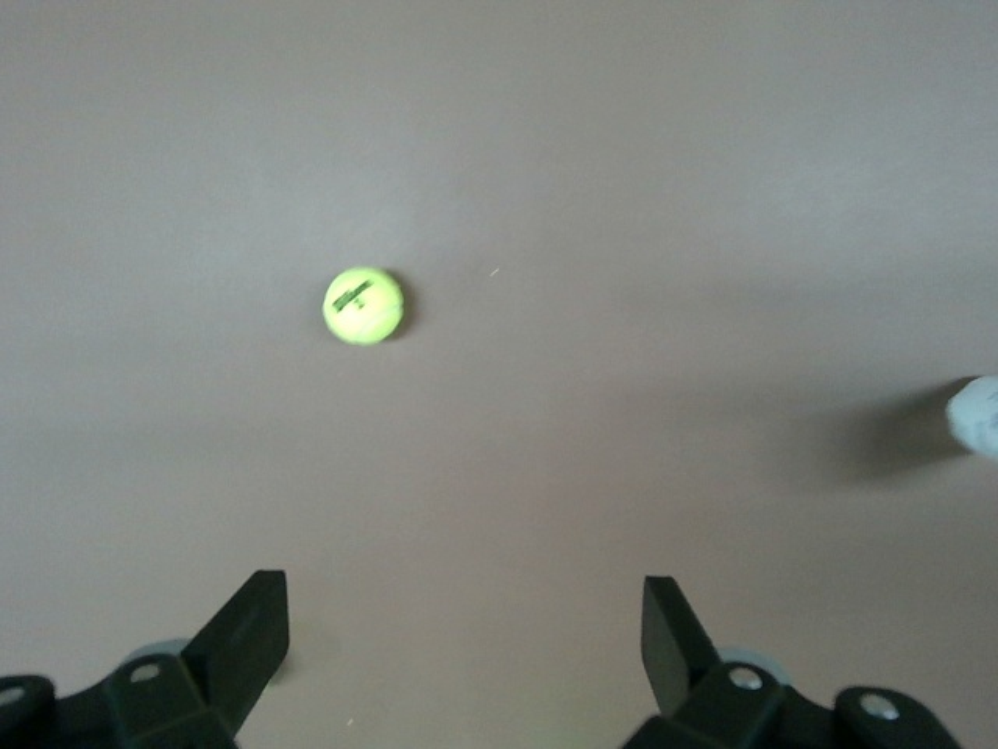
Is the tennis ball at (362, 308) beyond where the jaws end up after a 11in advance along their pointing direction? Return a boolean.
true

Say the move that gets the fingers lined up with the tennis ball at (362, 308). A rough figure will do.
4in to the left; 4in up

